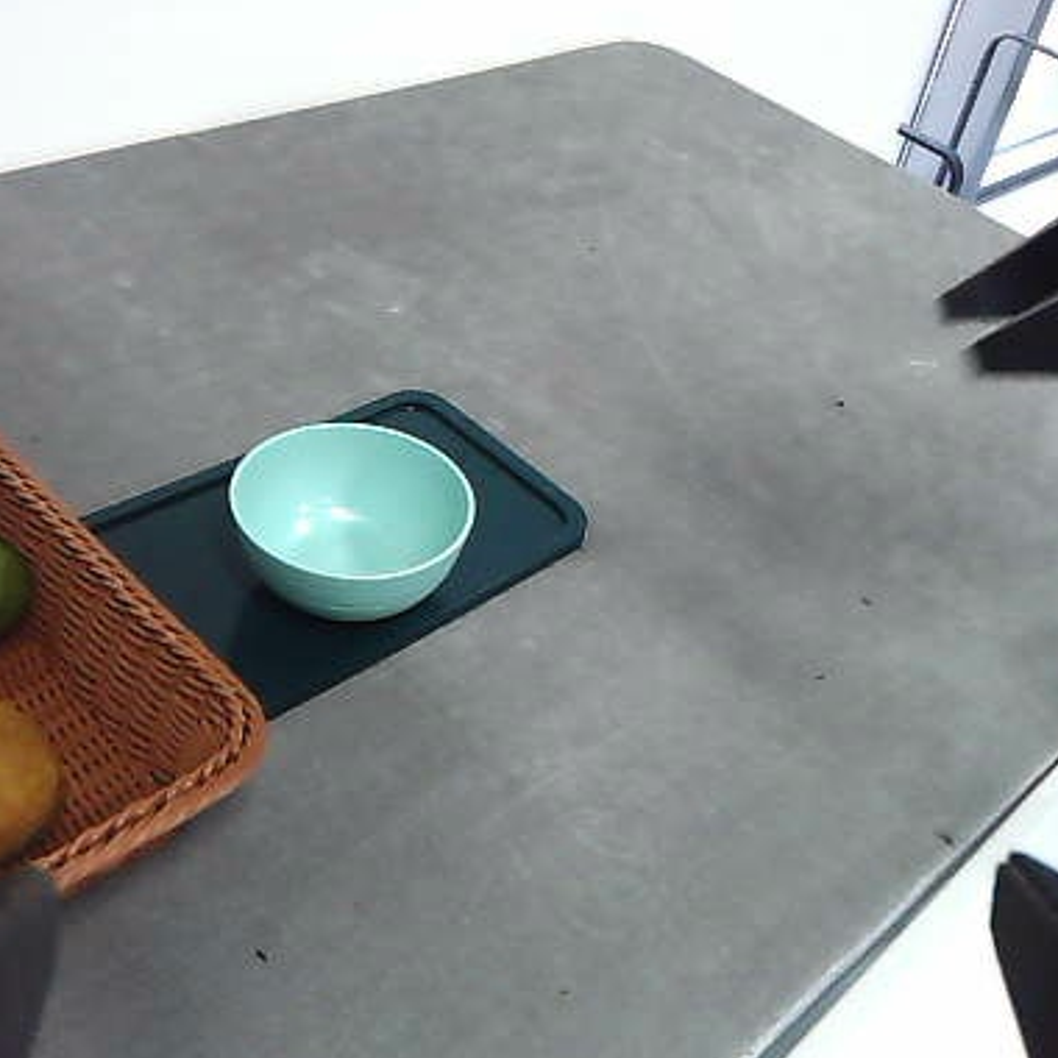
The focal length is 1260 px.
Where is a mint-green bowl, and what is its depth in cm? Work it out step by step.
Pixel: (352, 513)
Edges: (238, 522), (471, 522)
Apparent span = 471 - 238 = 233 px
True span ~ 11.7 cm
Depth = focal length * true span / apparent span = 1260 * 11.7 / 233 = 63.3 cm
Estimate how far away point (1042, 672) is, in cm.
70.2
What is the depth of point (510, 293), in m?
0.909
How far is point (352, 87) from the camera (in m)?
1.100
